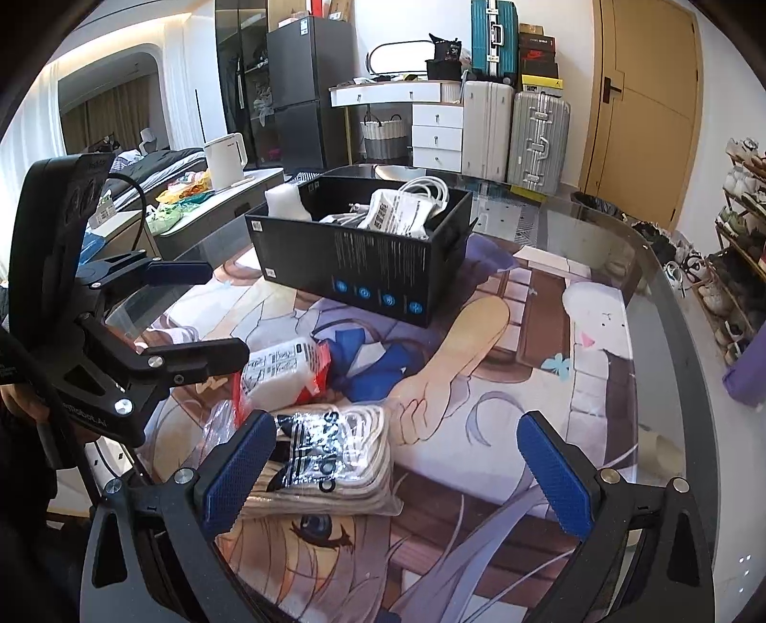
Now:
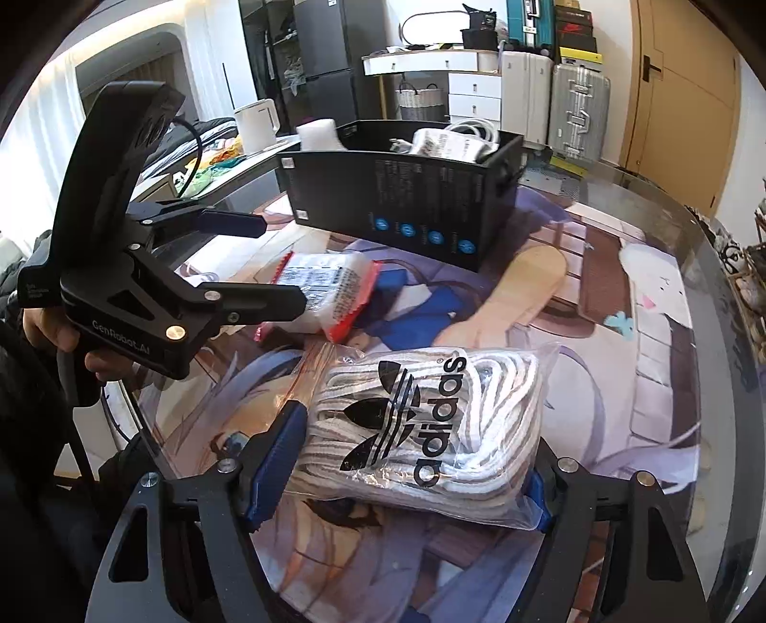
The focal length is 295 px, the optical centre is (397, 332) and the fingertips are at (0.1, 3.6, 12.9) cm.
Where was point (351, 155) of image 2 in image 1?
[313, 226]
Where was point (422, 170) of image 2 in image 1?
[375, 243]
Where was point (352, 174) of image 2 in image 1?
[314, 241]
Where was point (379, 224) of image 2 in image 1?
[339, 286]
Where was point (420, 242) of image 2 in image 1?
[376, 303]
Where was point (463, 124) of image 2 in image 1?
[416, 184]
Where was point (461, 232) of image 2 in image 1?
[410, 295]
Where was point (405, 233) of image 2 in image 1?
[362, 295]
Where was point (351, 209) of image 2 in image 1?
[314, 272]
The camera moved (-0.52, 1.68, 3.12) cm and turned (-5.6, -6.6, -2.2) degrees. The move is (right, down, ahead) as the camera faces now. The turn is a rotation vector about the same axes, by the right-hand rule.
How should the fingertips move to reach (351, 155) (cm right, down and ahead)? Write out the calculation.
Same point in image 1: (313, 226)
Lens distortion: too large to triangulate
Depth ≈ 16.9 cm
Right of the camera ≈ -3.1 cm
Down from the camera ≈ -11.7 cm
From the fingertips = (right, down, depth) - fingertips = (-3.1, -11.7, 16.9) - (0.1, 3.6, 12.9) = (-3.2, -15.3, 4.0) cm
Between the fingers? no
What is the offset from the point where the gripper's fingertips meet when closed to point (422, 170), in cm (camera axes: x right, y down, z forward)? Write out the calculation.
Same point in image 1: (375, 243)
Lens distortion: too large to triangulate
Depth ≈ 15.4 cm
Right of the camera ≈ 1.5 cm
Down from the camera ≈ -9.5 cm
From the fingertips = (right, down, depth) - fingertips = (1.5, -9.5, 15.4) - (0.1, 3.6, 12.9) = (1.4, -13.1, 2.5) cm
Between the fingers? no
